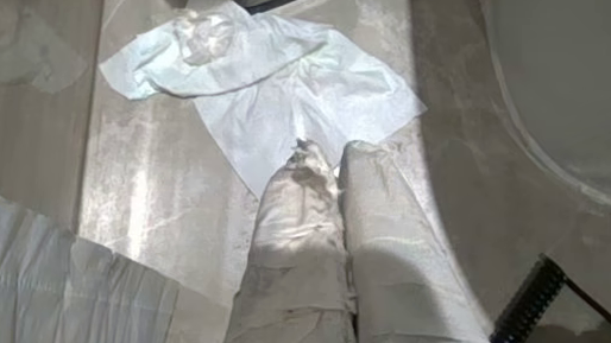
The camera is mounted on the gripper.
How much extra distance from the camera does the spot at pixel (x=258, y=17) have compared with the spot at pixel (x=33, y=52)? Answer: 14.9 centimeters farther.
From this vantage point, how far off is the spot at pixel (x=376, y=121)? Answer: The camera is 67.0 centimeters from the spot at pixel (x=376, y=121).
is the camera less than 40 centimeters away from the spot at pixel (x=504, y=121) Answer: No.
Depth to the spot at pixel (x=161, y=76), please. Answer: About 67.2 centimeters from the camera.
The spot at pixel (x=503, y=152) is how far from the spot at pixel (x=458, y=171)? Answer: My estimate is 4.2 centimeters.
